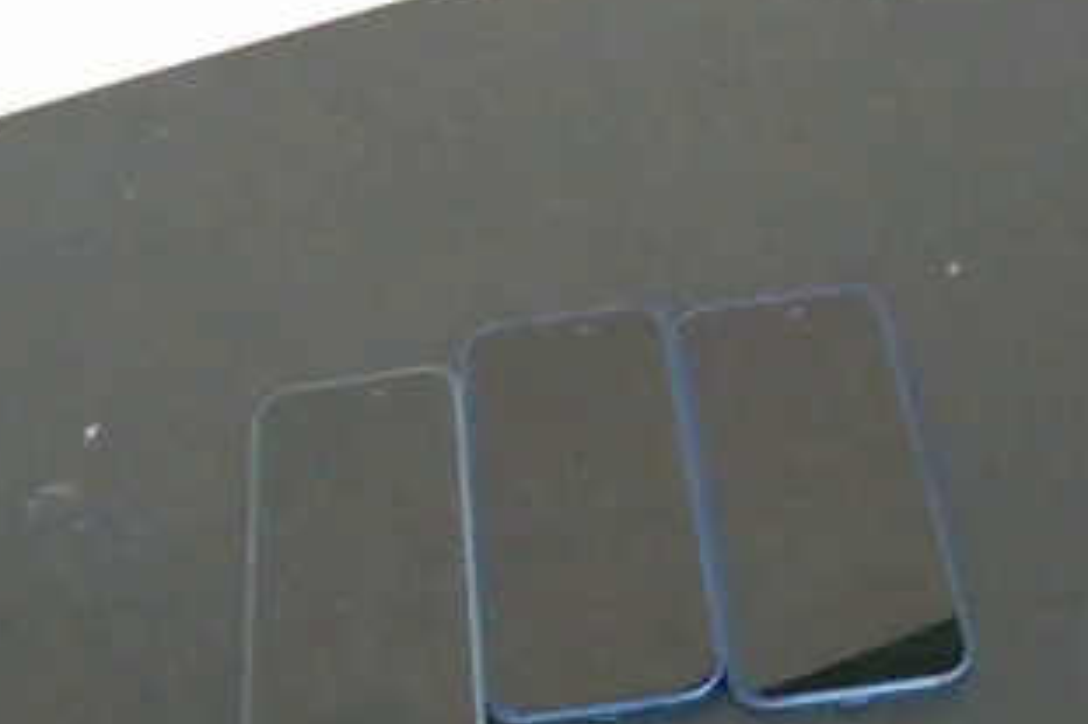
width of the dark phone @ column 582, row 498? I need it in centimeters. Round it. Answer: 7 cm
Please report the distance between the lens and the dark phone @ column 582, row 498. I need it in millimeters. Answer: 437 mm
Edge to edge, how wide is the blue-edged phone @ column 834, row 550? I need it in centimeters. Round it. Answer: 7 cm
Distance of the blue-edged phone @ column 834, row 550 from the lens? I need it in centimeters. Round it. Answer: 42 cm
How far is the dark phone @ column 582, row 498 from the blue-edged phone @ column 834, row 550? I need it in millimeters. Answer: 80 mm
